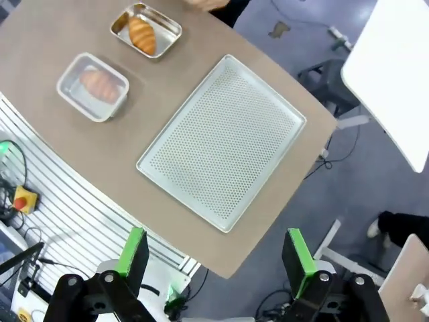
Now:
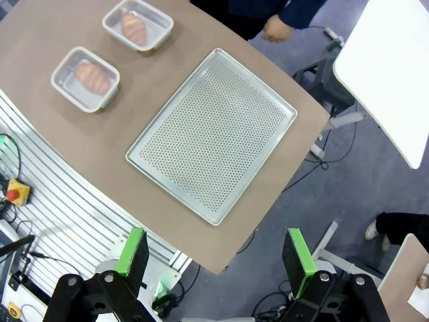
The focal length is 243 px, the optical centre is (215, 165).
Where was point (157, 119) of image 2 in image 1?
[167, 127]
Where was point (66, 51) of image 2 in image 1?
[72, 56]
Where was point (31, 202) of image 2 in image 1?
[39, 210]
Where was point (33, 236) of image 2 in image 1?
[42, 243]
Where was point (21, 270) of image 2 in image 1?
[31, 276]
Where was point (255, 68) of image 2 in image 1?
[264, 74]
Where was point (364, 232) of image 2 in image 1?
[366, 230]
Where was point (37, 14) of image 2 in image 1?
[40, 17]
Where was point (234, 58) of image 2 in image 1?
[244, 64]
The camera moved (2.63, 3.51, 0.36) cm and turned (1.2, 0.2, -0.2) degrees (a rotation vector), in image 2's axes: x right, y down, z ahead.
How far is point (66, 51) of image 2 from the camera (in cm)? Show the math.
In image 1: (72, 56)
Lens distortion: too large to triangulate
Estimated depth ≈ 58.3 cm
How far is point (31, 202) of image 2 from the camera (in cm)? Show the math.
In image 1: (39, 210)
Lens distortion: too large to triangulate
Estimated depth ≈ 68.1 cm
